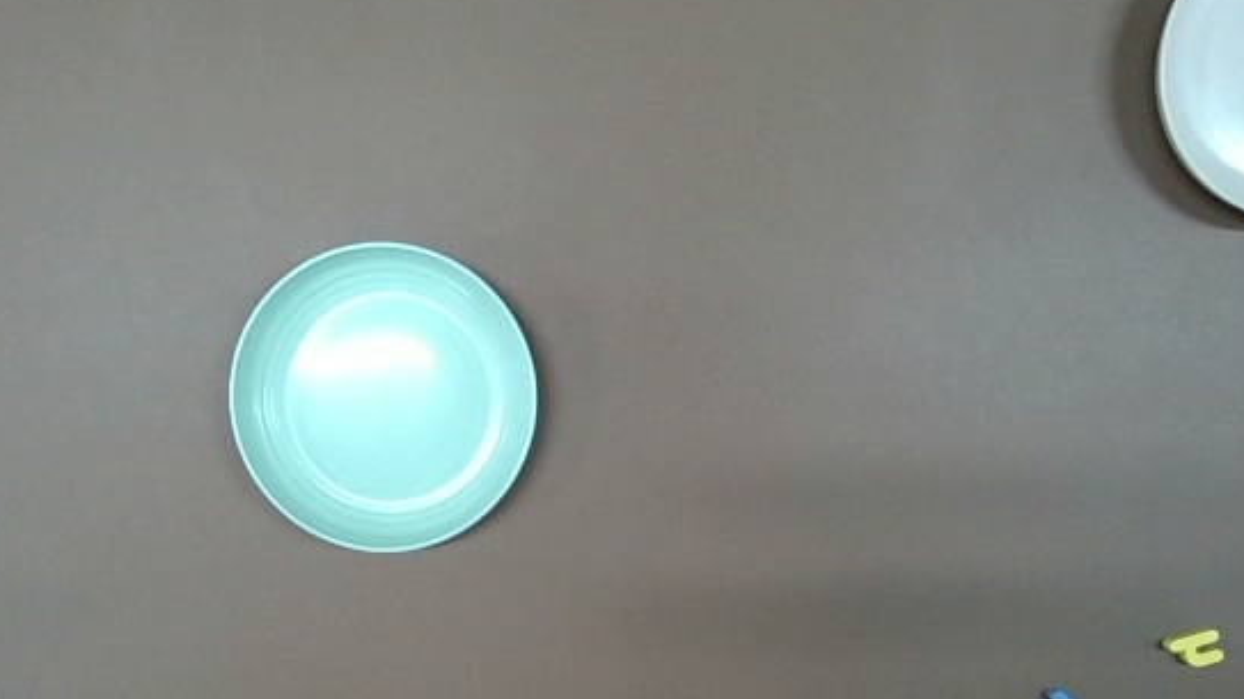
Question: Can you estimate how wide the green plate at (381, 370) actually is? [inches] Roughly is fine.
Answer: The green plate at (381, 370): about 8 inches.

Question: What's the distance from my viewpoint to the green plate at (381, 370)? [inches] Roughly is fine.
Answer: 23 inches, roughly.

